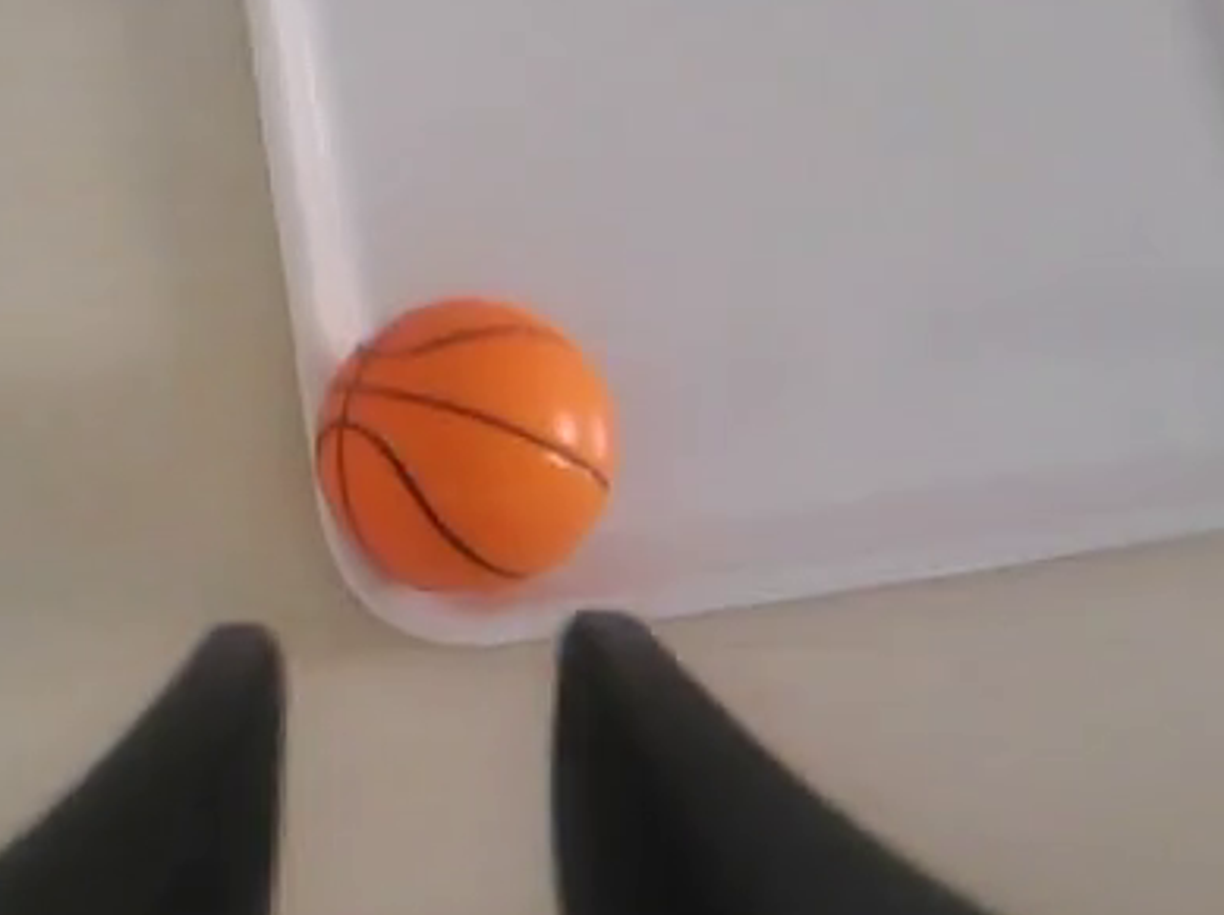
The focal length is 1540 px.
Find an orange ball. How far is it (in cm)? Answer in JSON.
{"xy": [467, 444], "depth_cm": 28.1}
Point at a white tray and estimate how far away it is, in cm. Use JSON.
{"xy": [929, 114], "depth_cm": 37.0}
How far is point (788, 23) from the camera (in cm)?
37.2
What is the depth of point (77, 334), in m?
0.337
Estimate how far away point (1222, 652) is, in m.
0.349
